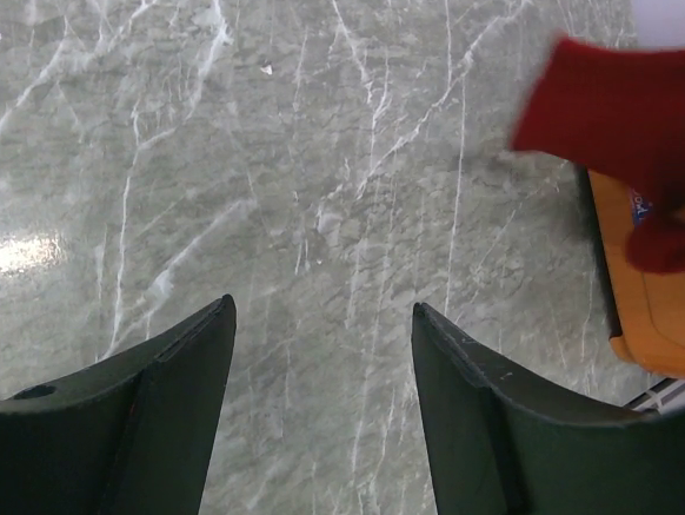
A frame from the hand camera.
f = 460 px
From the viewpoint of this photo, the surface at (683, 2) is 65 centimetres away.
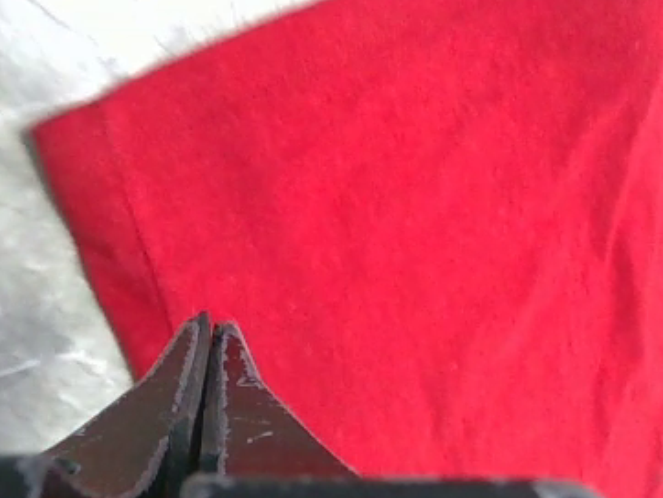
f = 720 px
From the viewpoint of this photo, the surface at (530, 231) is 37 centimetres away.
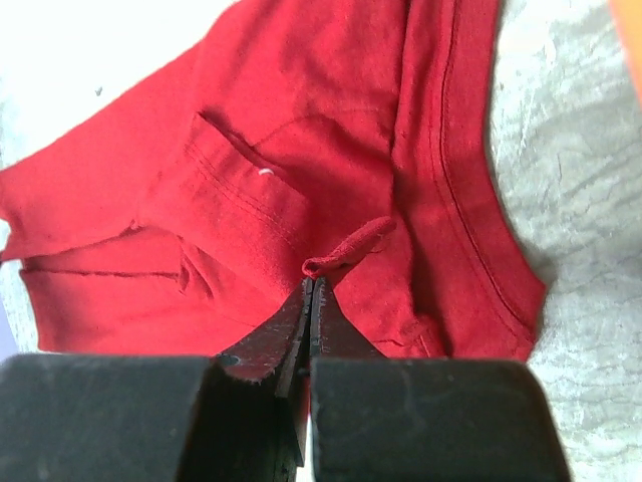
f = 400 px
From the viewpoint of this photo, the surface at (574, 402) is 18 centimetres away.
